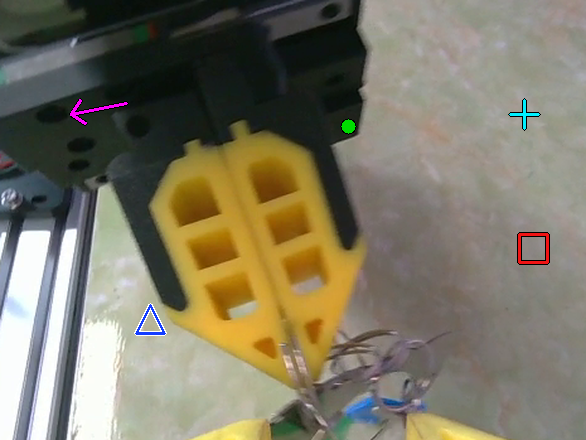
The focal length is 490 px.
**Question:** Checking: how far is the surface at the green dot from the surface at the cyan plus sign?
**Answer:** 35.3cm.

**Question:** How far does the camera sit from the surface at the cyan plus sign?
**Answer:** 45.9cm.

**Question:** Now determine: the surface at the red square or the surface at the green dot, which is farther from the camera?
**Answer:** The surface at the red square.

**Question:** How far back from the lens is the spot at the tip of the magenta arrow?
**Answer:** 12.2cm.

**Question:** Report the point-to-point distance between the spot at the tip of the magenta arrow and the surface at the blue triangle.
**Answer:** 23.2cm.

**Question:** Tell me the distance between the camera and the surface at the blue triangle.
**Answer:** 33.1cm.

